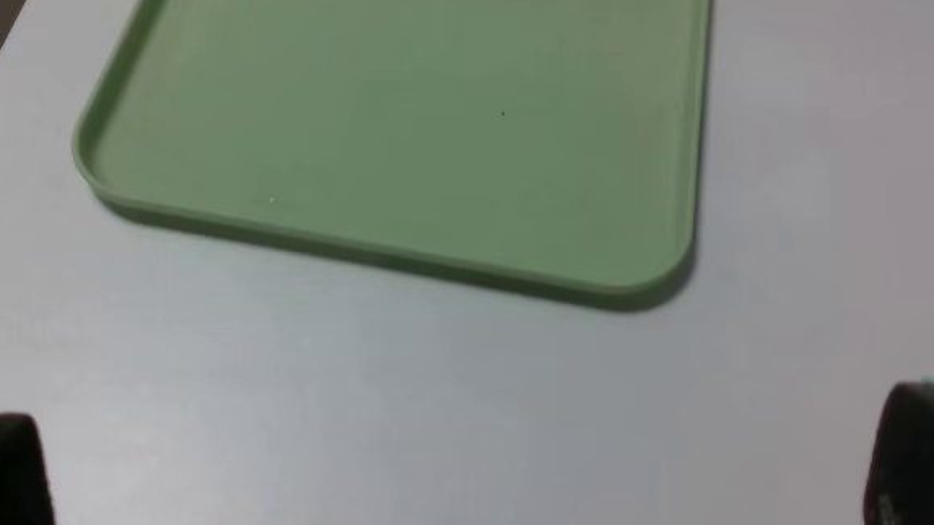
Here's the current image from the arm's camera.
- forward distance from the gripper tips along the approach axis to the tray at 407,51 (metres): 0.340
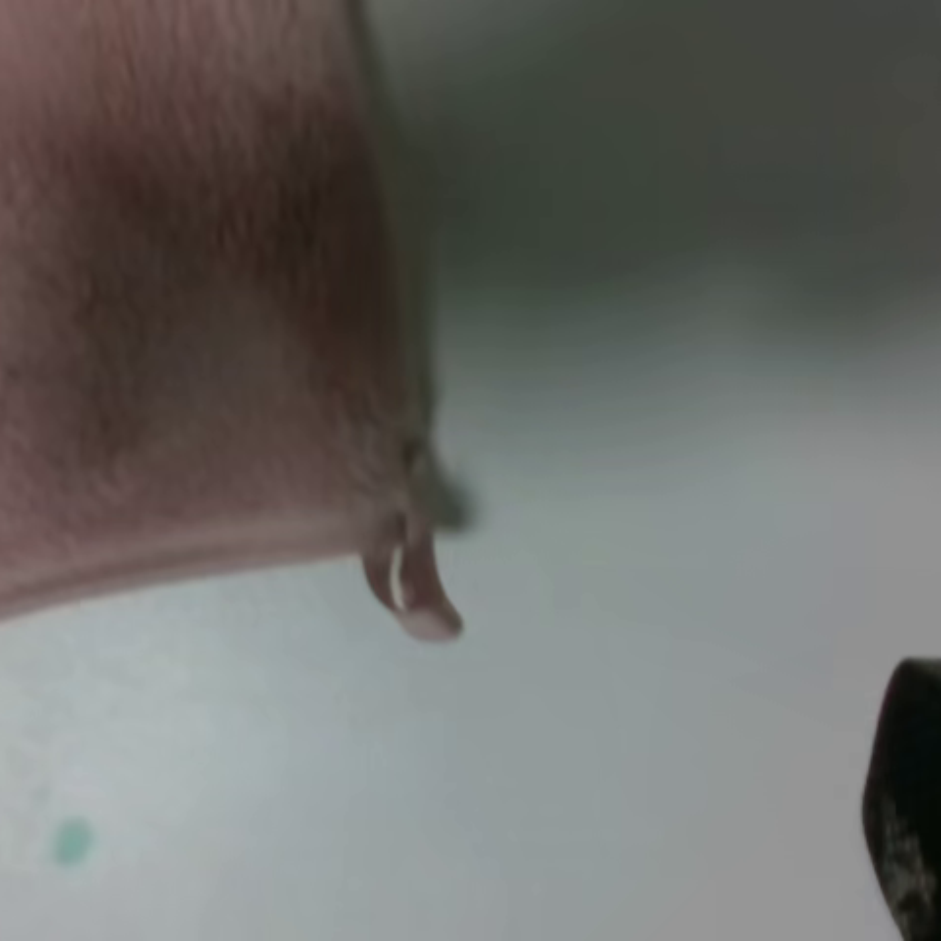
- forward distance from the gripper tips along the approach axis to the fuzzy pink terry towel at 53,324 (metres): 0.068
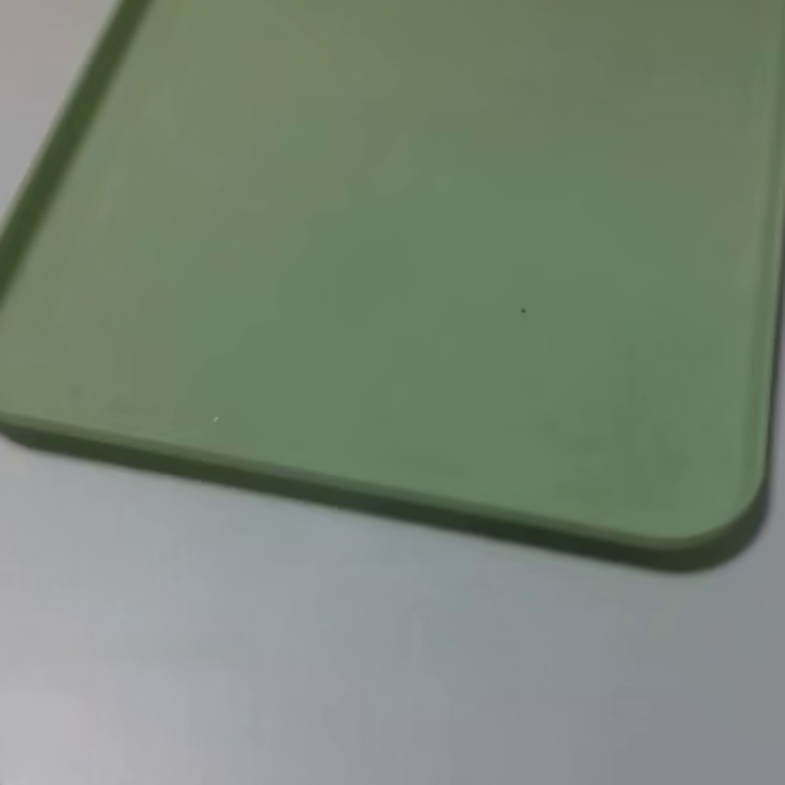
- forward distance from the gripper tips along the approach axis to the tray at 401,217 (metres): 0.342
